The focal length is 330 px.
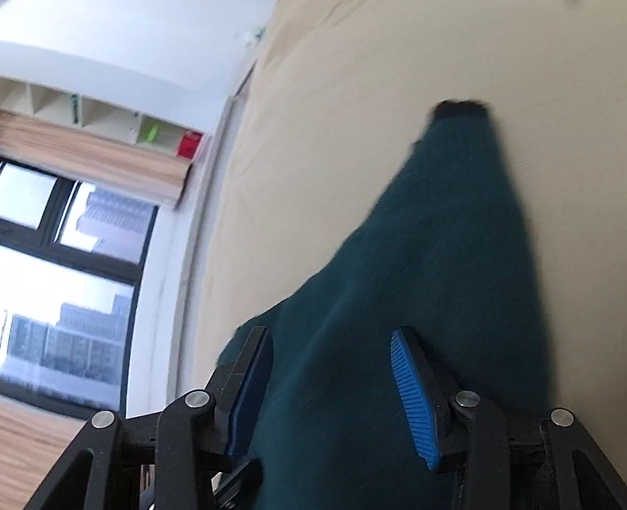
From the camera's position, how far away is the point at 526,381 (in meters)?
0.089

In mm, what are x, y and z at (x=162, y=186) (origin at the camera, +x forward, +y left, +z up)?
(2032, 1018, 458)

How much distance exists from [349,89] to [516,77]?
0.567 ft

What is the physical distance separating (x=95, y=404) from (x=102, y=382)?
0.557ft

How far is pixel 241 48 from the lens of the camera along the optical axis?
61.51 inches

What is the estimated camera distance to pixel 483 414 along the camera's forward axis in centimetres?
6.8

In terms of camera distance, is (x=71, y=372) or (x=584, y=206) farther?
(x=71, y=372)

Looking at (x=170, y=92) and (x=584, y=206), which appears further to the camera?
(x=170, y=92)

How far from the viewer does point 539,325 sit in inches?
3.73

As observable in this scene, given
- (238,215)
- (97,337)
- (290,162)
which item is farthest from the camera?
(97,337)

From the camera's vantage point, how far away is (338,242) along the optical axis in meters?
0.223

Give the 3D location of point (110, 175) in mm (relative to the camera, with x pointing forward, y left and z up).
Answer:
(1871, 1364, 529)

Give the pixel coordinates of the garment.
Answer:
(447,257)

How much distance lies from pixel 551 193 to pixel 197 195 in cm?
144.9

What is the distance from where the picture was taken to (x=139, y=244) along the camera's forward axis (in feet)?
6.988

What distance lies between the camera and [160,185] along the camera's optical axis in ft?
6.640

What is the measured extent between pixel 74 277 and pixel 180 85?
1.429m

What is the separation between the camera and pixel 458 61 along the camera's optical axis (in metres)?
0.159

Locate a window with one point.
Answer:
(47, 283)
